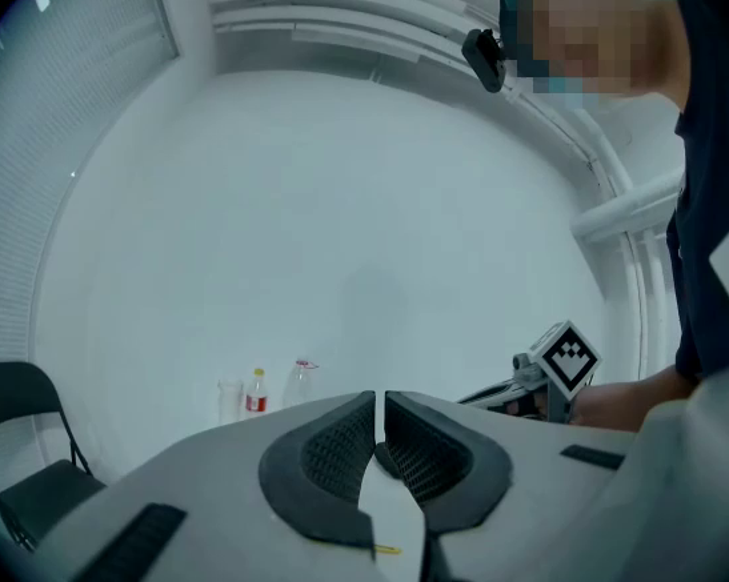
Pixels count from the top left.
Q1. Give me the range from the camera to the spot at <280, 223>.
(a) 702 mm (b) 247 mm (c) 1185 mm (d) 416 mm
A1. (a)

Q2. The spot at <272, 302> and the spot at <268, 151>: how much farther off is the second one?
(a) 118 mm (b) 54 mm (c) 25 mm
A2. (a)

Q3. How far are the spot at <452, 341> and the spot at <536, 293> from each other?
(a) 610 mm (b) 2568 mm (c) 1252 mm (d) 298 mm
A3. (a)

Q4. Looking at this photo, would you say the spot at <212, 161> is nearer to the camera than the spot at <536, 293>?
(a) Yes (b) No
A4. (a)

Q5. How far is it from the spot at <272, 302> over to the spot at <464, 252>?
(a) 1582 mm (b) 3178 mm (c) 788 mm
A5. (c)

